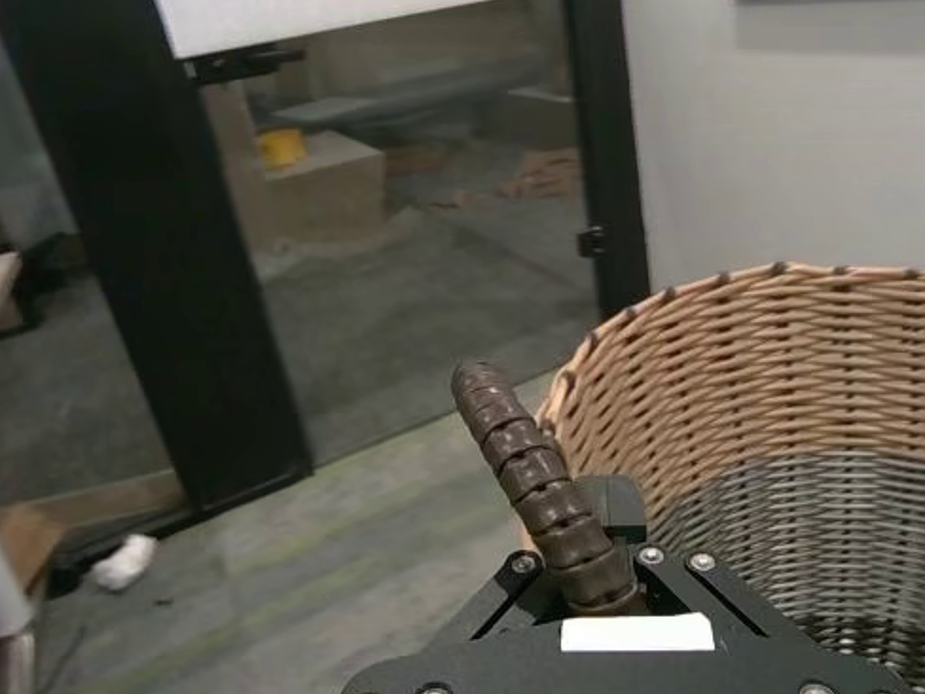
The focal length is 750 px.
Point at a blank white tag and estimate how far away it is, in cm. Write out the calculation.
Pixel: (635, 636)
Edge pixels: (560, 632), (711, 632)
Apparent size = 711 − 560 = 151 px
Physical size ≈ 2.3 cm
Distance from the camera = focal length × physical size / apparent size = 750 × 2.3 / 151 = 11.4 cm
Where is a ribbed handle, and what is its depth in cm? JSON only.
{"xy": [533, 488], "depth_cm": 12.9}
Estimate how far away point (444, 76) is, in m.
1.760
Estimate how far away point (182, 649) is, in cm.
135.7
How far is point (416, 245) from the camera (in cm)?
185.5
